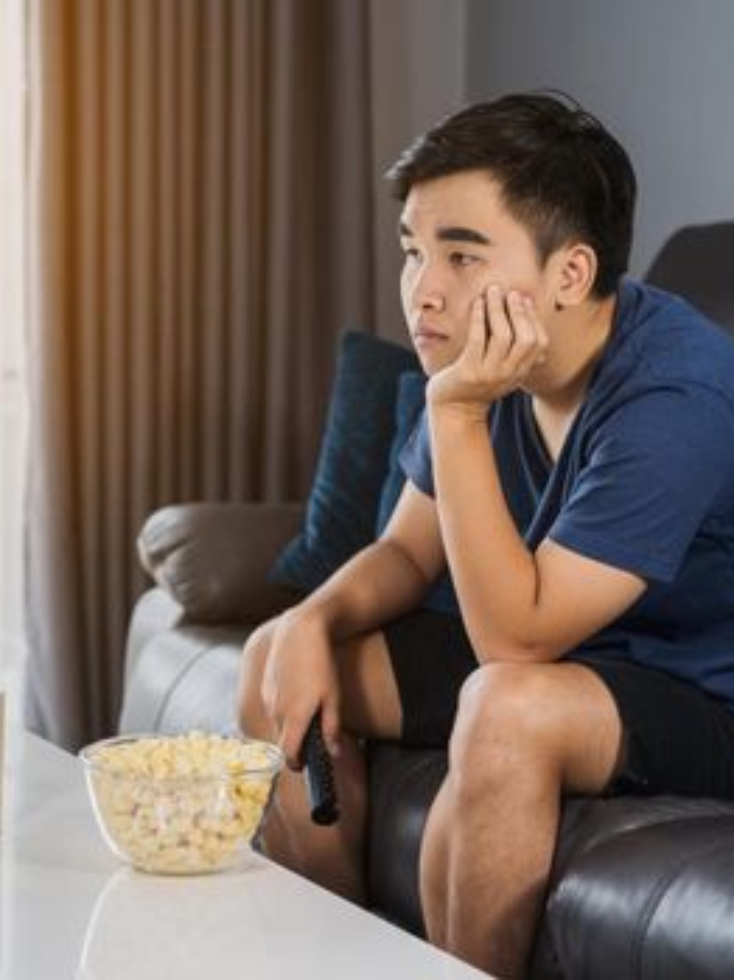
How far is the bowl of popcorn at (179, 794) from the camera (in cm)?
185.2
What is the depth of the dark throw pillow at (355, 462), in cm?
329.1
